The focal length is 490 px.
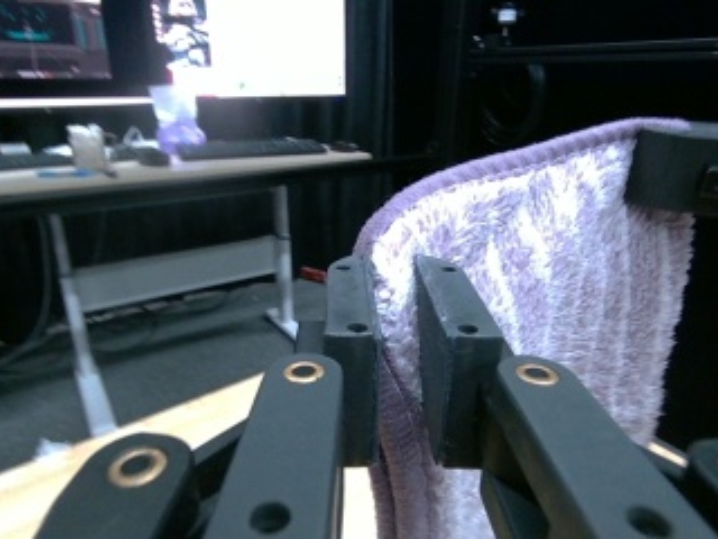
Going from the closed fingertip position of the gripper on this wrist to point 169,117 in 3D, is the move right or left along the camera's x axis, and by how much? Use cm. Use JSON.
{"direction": "left", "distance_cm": 57.8}

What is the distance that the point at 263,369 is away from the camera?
1699mm

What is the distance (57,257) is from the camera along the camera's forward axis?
55.95 inches

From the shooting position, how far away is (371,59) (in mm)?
2346

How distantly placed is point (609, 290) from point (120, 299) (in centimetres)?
172.5

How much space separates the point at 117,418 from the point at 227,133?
1.037 meters

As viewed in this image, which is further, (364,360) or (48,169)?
(48,169)

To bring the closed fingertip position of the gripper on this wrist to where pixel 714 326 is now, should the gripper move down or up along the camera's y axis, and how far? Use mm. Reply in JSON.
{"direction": "down", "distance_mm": 119}

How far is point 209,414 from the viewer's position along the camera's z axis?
515 mm

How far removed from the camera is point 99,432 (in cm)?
132.0

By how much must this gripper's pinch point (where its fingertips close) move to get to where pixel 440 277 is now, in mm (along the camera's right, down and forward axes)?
(9, -6, -22)

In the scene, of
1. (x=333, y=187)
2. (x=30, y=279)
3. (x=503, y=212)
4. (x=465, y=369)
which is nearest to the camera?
(x=465, y=369)

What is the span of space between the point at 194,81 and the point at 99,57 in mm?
269

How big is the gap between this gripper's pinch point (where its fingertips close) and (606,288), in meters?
0.073

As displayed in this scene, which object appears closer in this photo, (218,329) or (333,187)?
(218,329)

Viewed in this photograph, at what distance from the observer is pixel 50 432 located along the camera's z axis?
136.4 cm

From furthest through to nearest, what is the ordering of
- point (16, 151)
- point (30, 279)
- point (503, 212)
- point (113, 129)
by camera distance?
point (30, 279)
point (113, 129)
point (16, 151)
point (503, 212)

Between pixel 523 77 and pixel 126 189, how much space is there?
1069 millimetres

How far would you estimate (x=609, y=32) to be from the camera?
1159mm

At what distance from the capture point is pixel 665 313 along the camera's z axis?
16.0 cm

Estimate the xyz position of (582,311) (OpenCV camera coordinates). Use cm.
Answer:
(6.3, 1.2, 13.9)

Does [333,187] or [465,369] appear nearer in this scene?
[465,369]

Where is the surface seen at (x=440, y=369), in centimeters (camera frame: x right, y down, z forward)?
(1.3, 1.6, 7.8)

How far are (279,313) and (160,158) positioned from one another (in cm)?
85.8

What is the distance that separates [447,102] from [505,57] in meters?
0.197

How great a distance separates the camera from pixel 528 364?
0.228 ft

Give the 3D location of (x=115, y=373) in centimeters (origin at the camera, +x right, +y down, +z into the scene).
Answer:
(-83.9, 36.0, 164.5)
